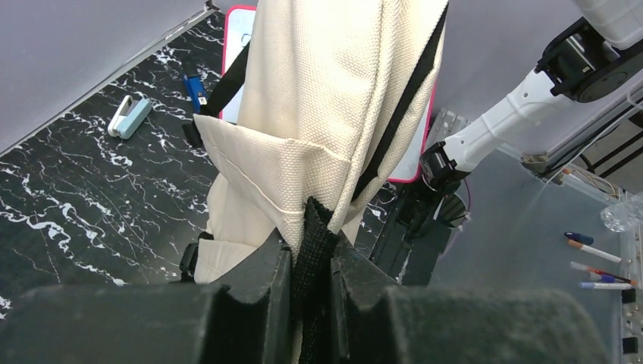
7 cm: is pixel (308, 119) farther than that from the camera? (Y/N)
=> Y.
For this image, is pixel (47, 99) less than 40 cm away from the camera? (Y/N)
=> N.
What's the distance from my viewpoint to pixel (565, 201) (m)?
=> The distance from the camera to pixel (565, 201) is 0.803 m.
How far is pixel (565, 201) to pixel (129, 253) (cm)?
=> distance from pixel (565, 201) to pixel (129, 253) is roughly 97.6 cm
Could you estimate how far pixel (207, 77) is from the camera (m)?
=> Pixel (207, 77) sits 0.816 m from the camera.
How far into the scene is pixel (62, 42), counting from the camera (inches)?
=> Relative to the camera, pixel (62, 42) sits at a depth of 25.6 in.
